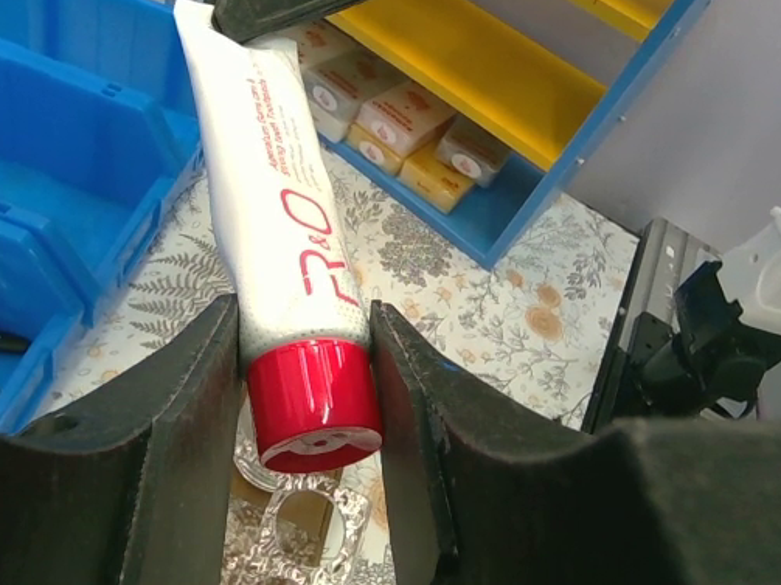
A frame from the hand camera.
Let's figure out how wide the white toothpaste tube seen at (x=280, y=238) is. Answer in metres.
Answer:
Roughly 0.031 metres
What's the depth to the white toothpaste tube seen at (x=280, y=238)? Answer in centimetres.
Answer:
Roughly 13.8 centimetres
